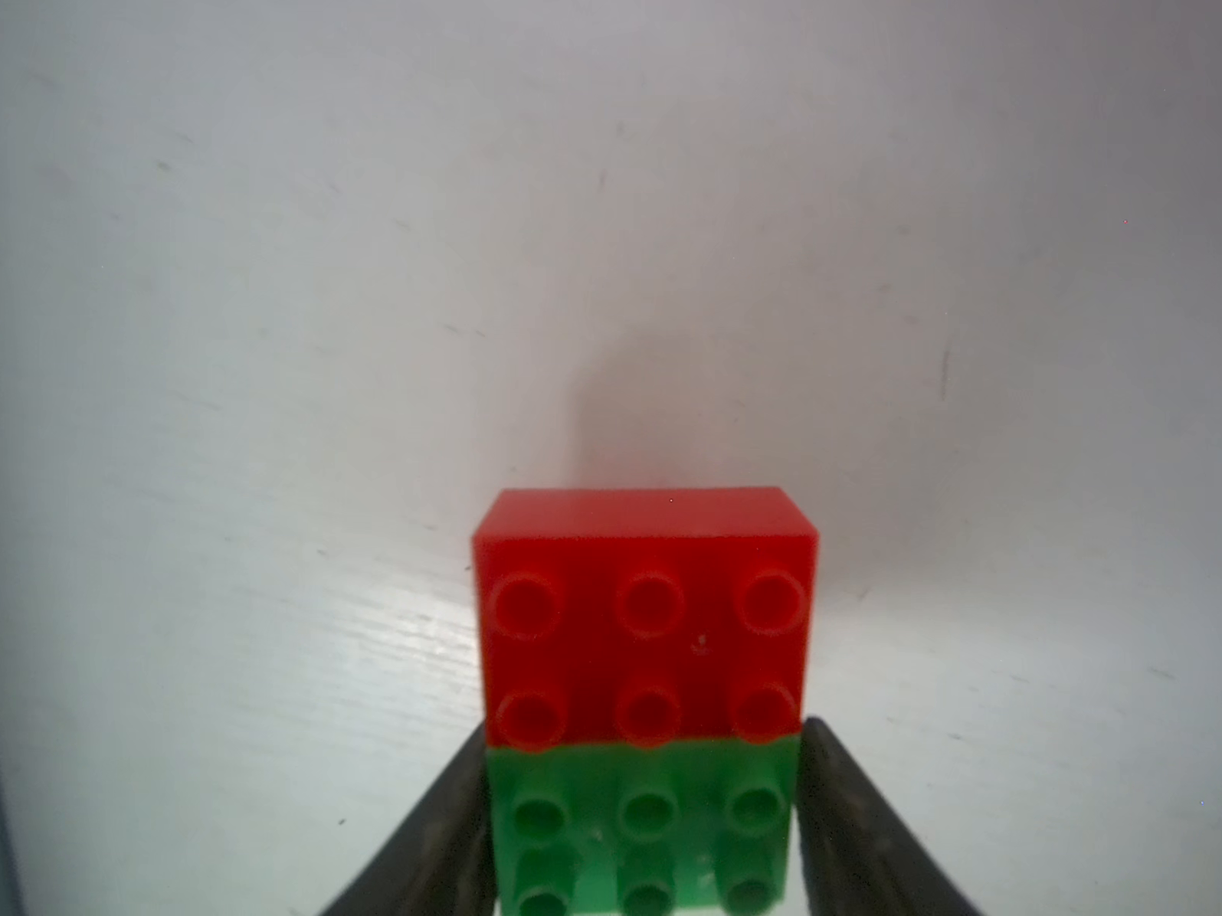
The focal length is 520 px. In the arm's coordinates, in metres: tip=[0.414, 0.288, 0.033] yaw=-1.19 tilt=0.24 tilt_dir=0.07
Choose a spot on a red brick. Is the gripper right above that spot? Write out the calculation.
Red brick: at (647, 633)
Spot straight below the gripper: (649, 747)
Error right in the image ≈ -0.002 m
Error up in the image ≈ 0.035 m
Image right, in the arm's axes = (cos(yaw), sin(yaw)) = (cos(-1.19), sin(-1.19)) = (0.372, -0.928)
Image up, in the arm's axes = (-sin(yaw), cos(yaw)) = (0.928, 0.372)
Move = error right × image right + error up × image up = -0.002 × (0.372, -0.928) + 0.035 × (0.928, 0.372) = (0.032, 0.015) m
Goal = tip + move = (0.414, 0.288) + (0.032, 0.015) = (0.446, 0.303) m
Distance to move = √(0.032² + 0.015²) = 0.035 m
Lined up (within 0.02 m)? 0.035 ≥ 0.02, so no
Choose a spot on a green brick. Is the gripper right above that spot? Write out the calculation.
Green brick: at (642, 825)
Spot straight below the gripper: (649, 747)
Error right in the image ≈ -0.003 m
Error up in the image ≈ 0.007 m (measured parallel to the ground, though from here the point appears below the landing spot)
Image right, in the arm's axes = (cos(yaw), sin(yaw)) = (cos(-1.19), sin(-1.19)) = (0.372, -0.928)
Image up, in the arm's axes = (-sin(yaw), cos(yaw)) = (0.928, 0.372)
Move = error right × image right + error up × image up = -0.003 × (0.372, -0.928) + 0.007 × (0.928, 0.372) = (0.005, 0.005) m
Goal = tip + move = (0.414, 0.288) + (0.005, 0.005) = (0.419, 0.293) m
Distance to move = √(0.005² + 0.005²) = 0.007 m
Lined up (within 0.02 m)? 0.007 < 0.02, so yes
